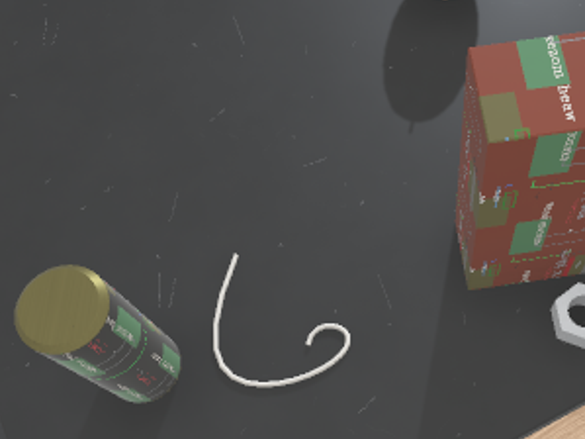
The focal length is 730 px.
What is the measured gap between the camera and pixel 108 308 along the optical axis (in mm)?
428

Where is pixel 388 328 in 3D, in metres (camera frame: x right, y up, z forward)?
(0.070, -0.079, 0.528)

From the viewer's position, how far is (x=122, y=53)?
26.74 inches

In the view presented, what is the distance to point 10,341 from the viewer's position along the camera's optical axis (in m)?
0.57

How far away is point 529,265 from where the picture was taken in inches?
19.50

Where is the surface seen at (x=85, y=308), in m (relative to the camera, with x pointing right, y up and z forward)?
(-0.113, -0.050, 0.426)

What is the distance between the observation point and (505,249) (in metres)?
0.47

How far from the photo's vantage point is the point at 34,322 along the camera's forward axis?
1.401 feet

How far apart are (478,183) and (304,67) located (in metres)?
0.28

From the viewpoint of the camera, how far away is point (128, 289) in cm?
57.8

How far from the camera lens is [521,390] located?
48.9cm
